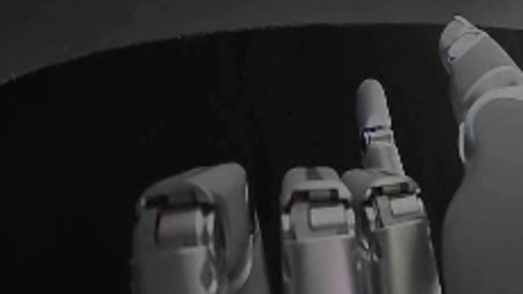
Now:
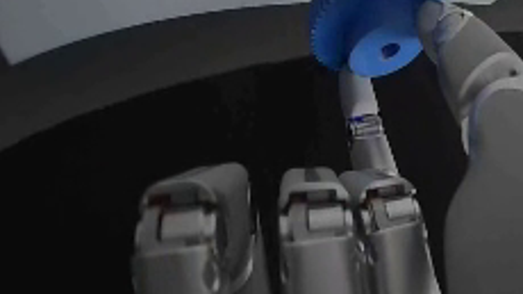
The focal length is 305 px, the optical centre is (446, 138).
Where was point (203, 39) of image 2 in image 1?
out of view
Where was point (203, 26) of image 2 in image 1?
out of view
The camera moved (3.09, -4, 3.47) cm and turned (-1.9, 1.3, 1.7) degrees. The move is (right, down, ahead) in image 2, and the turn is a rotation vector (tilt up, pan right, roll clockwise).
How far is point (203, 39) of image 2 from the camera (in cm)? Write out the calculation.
Match in image 1: out of view, so can't triangulate
Estimated depth: about 14.6 cm
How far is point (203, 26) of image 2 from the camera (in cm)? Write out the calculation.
Match in image 1: out of view, so can't triangulate
Estimated depth: about 13.6 cm
